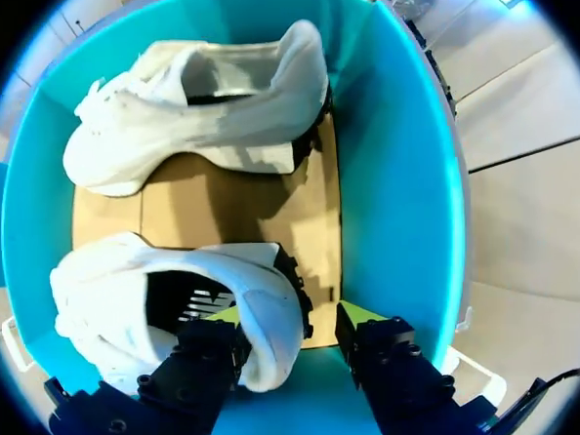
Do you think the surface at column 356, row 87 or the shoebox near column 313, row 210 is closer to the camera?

The surface at column 356, row 87

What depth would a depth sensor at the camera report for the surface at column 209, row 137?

~5in

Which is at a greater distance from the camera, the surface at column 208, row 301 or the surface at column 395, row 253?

The surface at column 208, row 301

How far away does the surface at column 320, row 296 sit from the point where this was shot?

~7in

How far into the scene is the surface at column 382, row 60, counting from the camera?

~4in

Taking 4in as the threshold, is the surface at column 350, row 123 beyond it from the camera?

Yes

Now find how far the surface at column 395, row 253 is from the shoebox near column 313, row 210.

~4in

